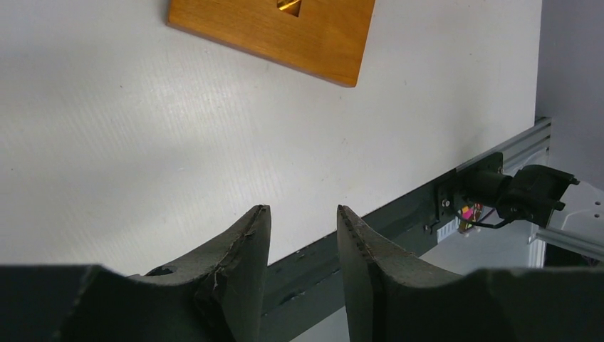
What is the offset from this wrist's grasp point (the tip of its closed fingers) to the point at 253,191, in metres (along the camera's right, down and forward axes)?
(-0.058, 0.001, 0.204)

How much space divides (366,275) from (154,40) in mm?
286

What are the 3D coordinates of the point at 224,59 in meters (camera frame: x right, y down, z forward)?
(-0.082, -0.115, 0.307)

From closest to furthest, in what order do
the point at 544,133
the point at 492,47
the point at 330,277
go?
the point at 330,277 → the point at 492,47 → the point at 544,133

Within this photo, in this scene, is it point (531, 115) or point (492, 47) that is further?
point (531, 115)

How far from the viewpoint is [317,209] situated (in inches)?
15.95

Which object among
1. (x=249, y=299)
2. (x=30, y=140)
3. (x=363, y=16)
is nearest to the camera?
(x=249, y=299)

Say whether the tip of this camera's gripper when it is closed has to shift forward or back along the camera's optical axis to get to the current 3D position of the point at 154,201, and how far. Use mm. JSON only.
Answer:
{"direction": "forward", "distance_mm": 152}

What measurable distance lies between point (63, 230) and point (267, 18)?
0.269m

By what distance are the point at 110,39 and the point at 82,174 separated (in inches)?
4.62

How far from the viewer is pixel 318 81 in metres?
0.366

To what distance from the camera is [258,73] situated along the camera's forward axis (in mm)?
328

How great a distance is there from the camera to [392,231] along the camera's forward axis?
491mm

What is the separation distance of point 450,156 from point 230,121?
38.6 centimetres

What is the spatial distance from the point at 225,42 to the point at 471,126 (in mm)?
446

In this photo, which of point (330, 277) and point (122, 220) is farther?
point (330, 277)

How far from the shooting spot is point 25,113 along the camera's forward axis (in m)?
0.239

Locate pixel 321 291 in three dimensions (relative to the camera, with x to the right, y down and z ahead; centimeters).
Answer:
(2.1, 16.6, 44.2)

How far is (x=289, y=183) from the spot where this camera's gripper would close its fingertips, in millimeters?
227

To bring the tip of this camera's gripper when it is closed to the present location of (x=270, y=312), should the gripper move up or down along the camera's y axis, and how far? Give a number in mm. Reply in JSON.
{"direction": "down", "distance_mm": 161}

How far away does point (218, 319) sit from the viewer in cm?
6.5

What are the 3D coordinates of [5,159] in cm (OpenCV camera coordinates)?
(-23.6, -1.2, 23.9)

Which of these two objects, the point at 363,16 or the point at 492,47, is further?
the point at 492,47

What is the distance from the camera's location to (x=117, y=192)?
283mm

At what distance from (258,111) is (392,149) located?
0.703 feet

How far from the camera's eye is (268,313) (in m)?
0.401

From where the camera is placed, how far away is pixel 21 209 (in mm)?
250
